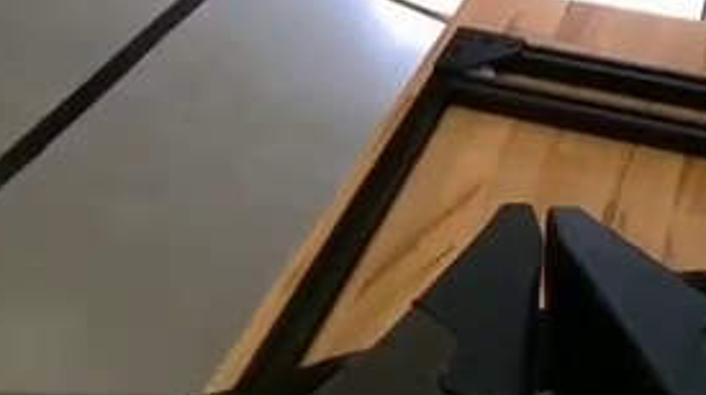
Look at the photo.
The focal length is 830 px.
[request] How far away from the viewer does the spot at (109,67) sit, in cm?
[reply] 208.1 centimeters from the camera.
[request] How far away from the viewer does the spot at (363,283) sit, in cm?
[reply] 55.0 centimeters from the camera.
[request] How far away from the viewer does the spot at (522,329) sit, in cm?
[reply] 7.1 centimeters from the camera.
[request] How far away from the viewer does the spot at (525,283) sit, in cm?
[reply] 8.0 centimeters from the camera.
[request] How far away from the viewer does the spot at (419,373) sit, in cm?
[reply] 6.5 centimeters from the camera.
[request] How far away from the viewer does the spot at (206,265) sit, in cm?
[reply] 160.1 centimeters from the camera.
